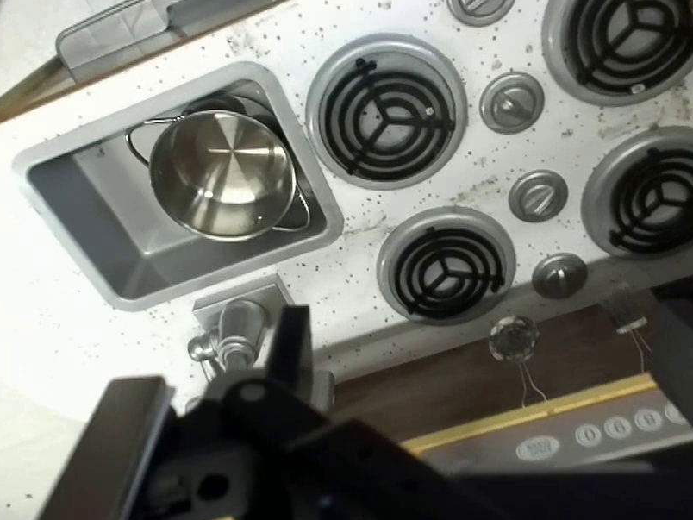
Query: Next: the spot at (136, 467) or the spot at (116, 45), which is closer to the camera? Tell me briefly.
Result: The closer one is the spot at (136, 467).
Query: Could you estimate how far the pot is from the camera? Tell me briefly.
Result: It's roughly 57.7 centimeters from the lens.
